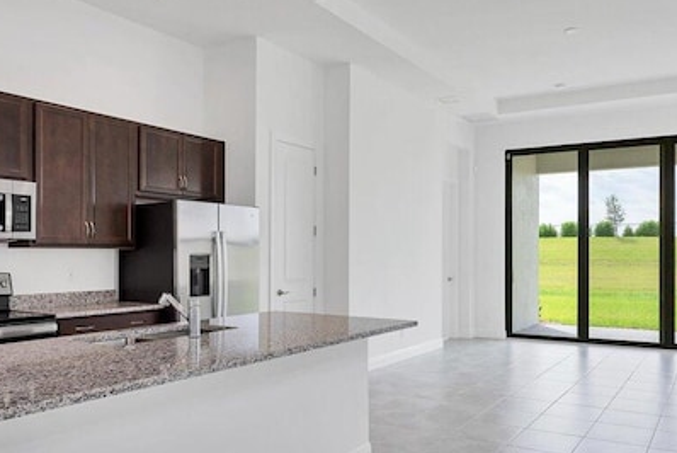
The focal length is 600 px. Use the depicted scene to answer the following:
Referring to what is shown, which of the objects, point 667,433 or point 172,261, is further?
point 172,261

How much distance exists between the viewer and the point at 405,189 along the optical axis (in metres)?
6.86

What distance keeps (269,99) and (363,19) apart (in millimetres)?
1067

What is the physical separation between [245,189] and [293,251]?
29.6 inches

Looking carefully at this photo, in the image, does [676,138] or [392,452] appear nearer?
[392,452]

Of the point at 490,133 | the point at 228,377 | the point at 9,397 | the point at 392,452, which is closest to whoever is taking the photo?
the point at 9,397

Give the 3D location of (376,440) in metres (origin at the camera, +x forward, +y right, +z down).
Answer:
(3.90, 0.25, 1.40)

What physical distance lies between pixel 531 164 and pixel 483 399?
14.4 ft

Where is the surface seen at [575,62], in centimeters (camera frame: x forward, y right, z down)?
(615, 250, -173)

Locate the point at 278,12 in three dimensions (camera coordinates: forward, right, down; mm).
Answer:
(4718, -441, -1615)

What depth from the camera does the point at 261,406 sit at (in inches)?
110

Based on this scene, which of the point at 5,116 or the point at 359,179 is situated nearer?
the point at 5,116

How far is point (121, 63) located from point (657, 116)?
6.07 metres

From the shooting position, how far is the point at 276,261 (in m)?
5.44

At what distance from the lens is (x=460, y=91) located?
6812 mm

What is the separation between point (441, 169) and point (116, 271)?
4.26m

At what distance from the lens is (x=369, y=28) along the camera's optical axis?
5.18 m

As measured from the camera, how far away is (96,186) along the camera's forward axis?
14.7 feet

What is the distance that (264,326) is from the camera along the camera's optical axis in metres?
3.13

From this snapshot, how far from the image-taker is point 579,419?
13.8 ft

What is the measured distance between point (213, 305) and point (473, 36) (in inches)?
131

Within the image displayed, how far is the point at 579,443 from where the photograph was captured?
368cm

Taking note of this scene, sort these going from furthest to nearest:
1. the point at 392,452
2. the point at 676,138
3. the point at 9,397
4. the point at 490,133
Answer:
the point at 490,133, the point at 676,138, the point at 392,452, the point at 9,397
